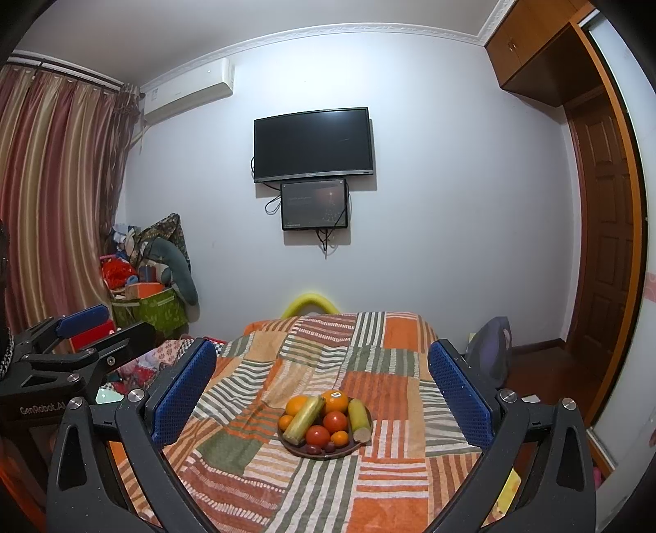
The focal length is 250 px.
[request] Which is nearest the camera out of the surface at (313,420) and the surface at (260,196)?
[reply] the surface at (313,420)
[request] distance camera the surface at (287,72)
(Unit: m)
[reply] 1.34 m
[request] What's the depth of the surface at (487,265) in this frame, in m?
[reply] 1.39 m
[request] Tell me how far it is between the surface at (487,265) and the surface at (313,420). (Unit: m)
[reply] 1.49 m
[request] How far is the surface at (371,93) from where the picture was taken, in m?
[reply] 1.30 m
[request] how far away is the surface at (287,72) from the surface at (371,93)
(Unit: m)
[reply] 0.60 m
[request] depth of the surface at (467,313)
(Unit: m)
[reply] 1.46 m
